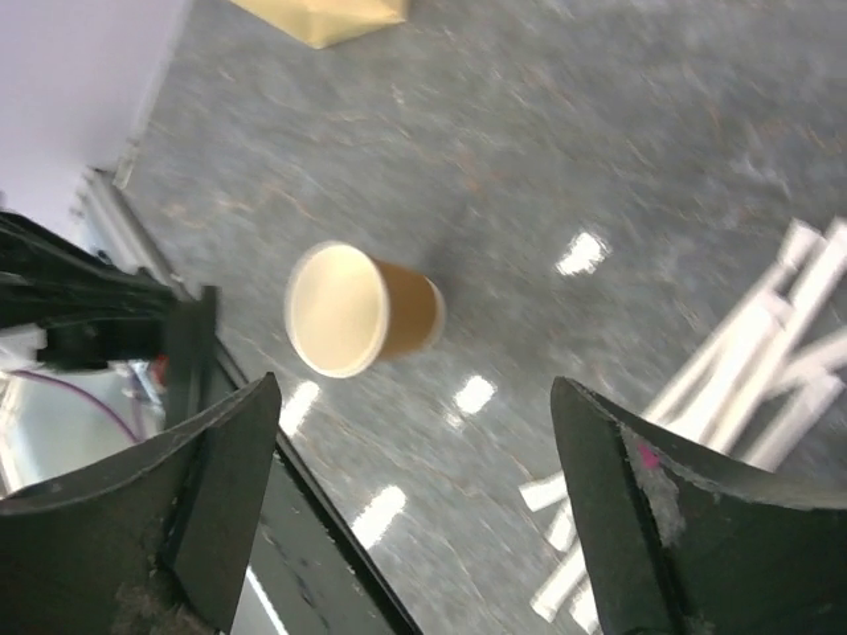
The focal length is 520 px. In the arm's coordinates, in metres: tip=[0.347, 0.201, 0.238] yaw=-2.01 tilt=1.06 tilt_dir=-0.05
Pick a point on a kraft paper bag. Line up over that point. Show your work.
Kraft paper bag: at (319, 23)
Spot straight below the gripper: (608, 370)
Error right in the image ≈ -0.216 m
Error up in the image ≈ 0.294 m
Image right, in the arm's axes = (cos(yaw), sin(yaw)) = (cos(-2.01), sin(-2.01)) = (-0.425, -0.905)
Image up, in the arm's axes = (-sin(yaw), cos(yaw)) = (0.905, -0.425)
Move = error right × image right + error up × image up = -0.216 × (-0.425, -0.905) + 0.294 × (0.905, -0.425) = (0.358, 0.071) m
New position = tip + move = (0.347, 0.201) + (0.358, 0.071) = (0.705, 0.272) m
Length of the move = √(0.358² + 0.071²) = 0.365 m
Lined up before the move (within 0.02 m)? 0.365 ≥ 0.02, so no
